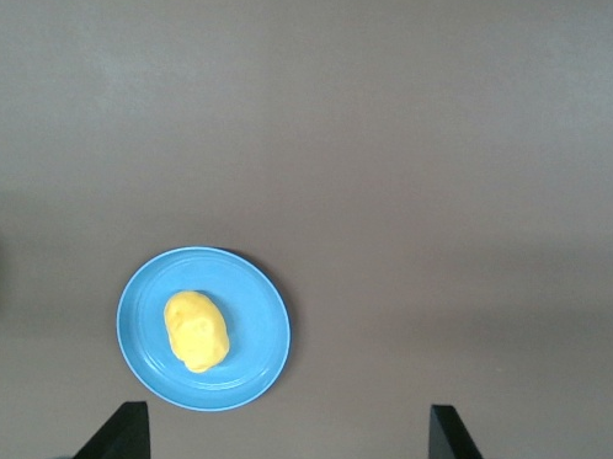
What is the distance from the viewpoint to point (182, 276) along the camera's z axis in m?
0.545

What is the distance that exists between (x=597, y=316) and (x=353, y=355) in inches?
11.09

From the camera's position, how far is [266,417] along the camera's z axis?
577 millimetres

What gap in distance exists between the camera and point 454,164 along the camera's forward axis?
508mm

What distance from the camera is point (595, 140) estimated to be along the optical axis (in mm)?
492

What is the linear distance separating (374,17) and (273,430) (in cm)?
48.5

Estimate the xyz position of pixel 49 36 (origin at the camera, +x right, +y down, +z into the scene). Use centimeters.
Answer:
(-27.1, -20.5, 51.7)

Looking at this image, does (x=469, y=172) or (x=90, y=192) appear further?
(x=90, y=192)

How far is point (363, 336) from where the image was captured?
549 mm

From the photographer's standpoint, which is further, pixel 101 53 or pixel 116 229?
pixel 116 229

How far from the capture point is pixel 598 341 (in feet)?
1.734

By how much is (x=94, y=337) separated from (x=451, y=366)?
426mm

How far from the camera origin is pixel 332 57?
49.8cm

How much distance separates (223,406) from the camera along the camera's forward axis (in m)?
0.562

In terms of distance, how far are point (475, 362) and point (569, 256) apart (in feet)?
0.524

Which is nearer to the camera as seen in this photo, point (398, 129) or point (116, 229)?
point (398, 129)

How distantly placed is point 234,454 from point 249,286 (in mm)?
226

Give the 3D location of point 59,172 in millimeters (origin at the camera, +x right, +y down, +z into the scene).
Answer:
(-276, -63, 543)

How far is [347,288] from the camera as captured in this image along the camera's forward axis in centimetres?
54.1

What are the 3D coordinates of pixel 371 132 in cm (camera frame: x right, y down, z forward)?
(6.9, -10.3, 50.9)

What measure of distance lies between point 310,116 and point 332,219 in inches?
4.48
